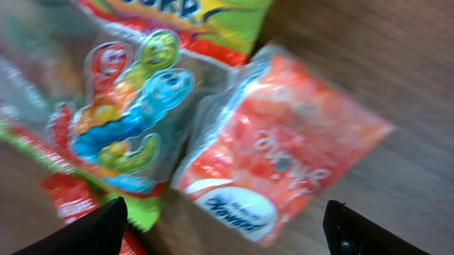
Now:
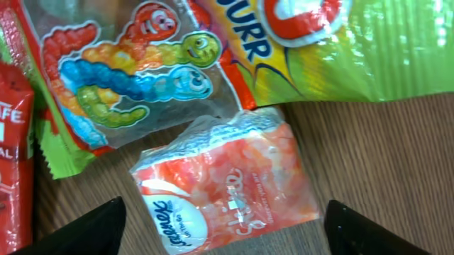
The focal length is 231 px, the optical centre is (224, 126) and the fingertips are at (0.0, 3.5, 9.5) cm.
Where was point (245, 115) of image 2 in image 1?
[243, 72]
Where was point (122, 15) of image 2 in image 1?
[81, 79]
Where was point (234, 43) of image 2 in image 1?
[174, 21]
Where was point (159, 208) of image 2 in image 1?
[214, 205]
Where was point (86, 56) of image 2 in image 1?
[80, 130]
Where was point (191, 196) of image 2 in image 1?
[233, 180]
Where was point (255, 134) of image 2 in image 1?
[253, 87]
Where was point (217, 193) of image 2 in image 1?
[256, 164]
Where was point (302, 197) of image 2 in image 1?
[351, 119]
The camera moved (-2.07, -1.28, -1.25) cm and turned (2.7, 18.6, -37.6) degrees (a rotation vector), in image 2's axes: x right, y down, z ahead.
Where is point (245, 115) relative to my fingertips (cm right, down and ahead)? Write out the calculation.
Match in image 1: (243, 72)
Lens distortion: small
Corrected for the turn = (243, 72) rotated by (-2.7, -18.6, 37.6) degrees = (198, 81)
Parallax in x = 198 - 245 = -47 px
Pixels from centre = 198 - 224 = -26 px
Depth = (focal length · move right - pixels from centre · move ahead) / parallax = (231 · (-2.07) - (-26) · (-1.25)) / (-47) = (-478.17 - 32.5) / (-47) = -510.67 / (-47) = 10.9 cm
Right of the camera = (x - centre x) · depth / focal length = (245 - 224) · 10.9 / 231 = 1.0 cm
Down from the camera = (y - centre y) · depth / focal length = (115 - 126) · 10.9 / 231 = -0.5 cm
From the fingertips = (right, down, depth) - fingertips = (1.0, -0.5, 10.9) - (0.0, 3.5, 9.5) = (1.0, -4.0, 1.4) cm
Would closing now pinch that exact spot? no
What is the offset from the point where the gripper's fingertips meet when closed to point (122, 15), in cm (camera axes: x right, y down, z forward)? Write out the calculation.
Match in image 1: (81, 79)
Lens distortion: small
Corrected for the turn = (81, 79) rotated by (-2.7, -18.6, 37.6) degrees = (37, -45)
Parallax in x = 37 - 122 = -85 px
Pixels from centre = 37 - 224 = -187 px
Depth = (focal length · move right - pixels from centre · move ahead) / parallax = (231 · (-2.07) - (-187) · (-1.25)) / (-85) = (-478.17 - 233.75) / (-85) = -711.92 / (-85) = 8.4 cm
Right of the camera = (x - centre x) · depth / focal length = (122 - 224) · 8.4 / 231 = -3.7 cm
Down from the camera = (y - centre y) · depth / focal length = (15 - 126) · 8.4 / 231 = -4.0 cm
From the fingertips = (right, down, depth) - fingertips = (-3.7, -4.0, 8.4) - (0.0, 3.5, 9.5) = (-3.7, -7.5, -1.1) cm
Would closing now pinch that exact spot? no
